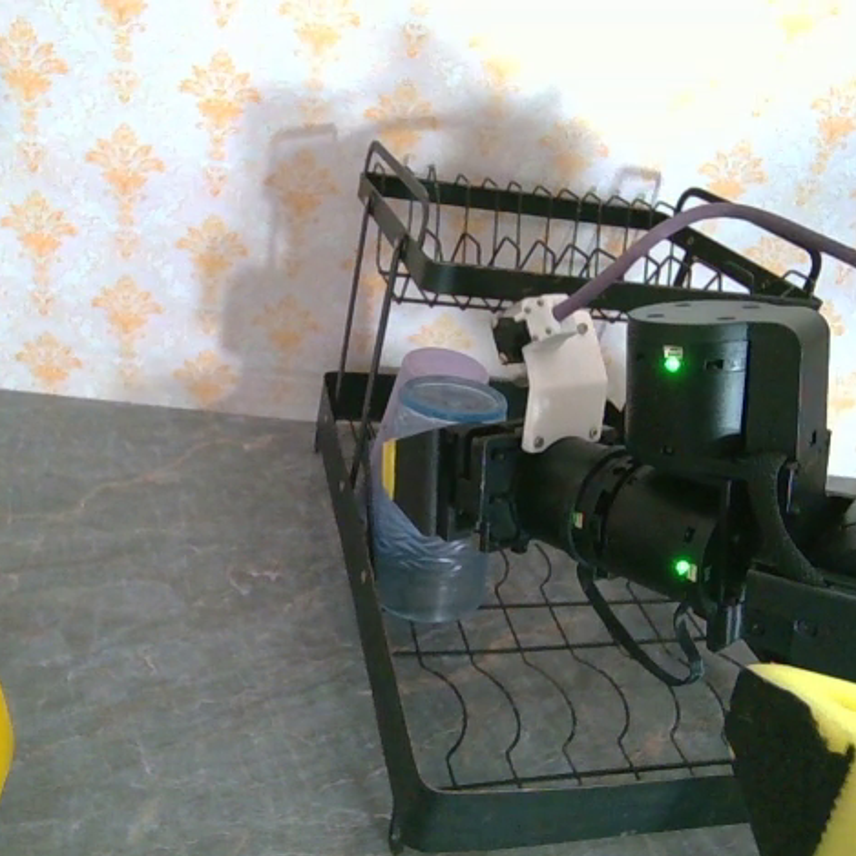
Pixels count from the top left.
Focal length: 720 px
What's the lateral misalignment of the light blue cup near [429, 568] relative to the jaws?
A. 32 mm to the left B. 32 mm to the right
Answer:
B. 32 mm to the right
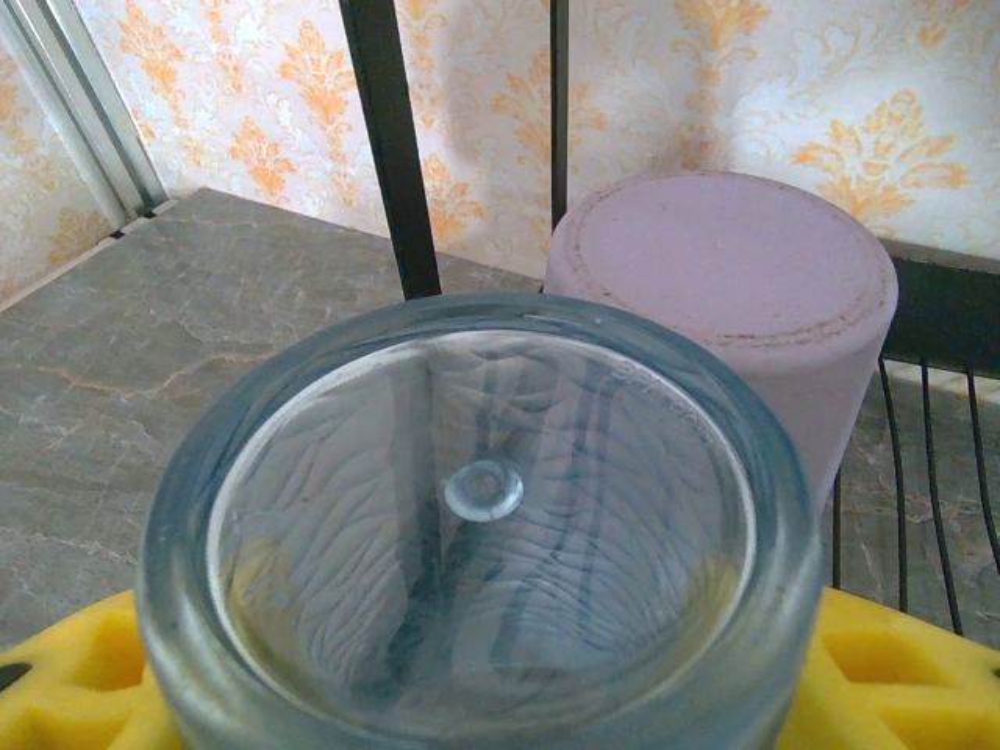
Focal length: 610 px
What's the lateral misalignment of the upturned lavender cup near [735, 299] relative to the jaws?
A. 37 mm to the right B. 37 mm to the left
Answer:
A. 37 mm to the right
